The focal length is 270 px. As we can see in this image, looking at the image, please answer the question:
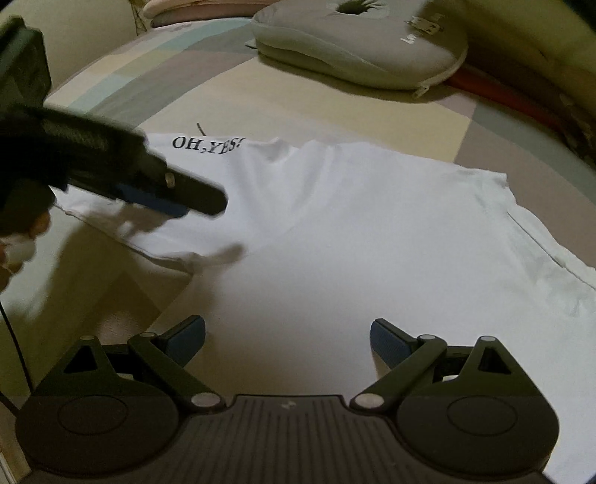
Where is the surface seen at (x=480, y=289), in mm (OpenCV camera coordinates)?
(131, 23, 157)

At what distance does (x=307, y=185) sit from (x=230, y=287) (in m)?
0.099

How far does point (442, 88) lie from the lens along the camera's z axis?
293mm

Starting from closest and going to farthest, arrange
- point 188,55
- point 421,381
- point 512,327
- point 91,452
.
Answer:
point 91,452 < point 421,381 < point 512,327 < point 188,55

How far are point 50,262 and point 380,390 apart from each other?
0.310 m

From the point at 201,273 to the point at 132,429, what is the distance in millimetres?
147

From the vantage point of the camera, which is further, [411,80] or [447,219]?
[411,80]

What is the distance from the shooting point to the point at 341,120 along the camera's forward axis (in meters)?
0.259

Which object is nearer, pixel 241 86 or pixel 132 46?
pixel 241 86

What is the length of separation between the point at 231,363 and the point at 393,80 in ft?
1.071

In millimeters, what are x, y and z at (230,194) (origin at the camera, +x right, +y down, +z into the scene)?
(-47, -49, 218)

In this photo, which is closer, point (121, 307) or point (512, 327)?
point (512, 327)

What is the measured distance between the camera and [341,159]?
0.224 metres

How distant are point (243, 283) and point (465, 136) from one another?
0.271 metres

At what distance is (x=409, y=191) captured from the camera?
0.202m

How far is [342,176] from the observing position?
0.702ft

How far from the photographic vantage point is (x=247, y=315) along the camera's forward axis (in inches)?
6.59

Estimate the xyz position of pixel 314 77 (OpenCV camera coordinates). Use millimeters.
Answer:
(34, -236, 312)

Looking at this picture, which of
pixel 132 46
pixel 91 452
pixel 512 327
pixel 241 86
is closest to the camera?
pixel 91 452

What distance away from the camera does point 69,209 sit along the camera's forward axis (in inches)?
9.42

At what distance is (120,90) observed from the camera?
1.274ft

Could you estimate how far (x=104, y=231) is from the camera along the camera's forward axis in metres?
0.216

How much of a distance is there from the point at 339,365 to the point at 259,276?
0.076 m
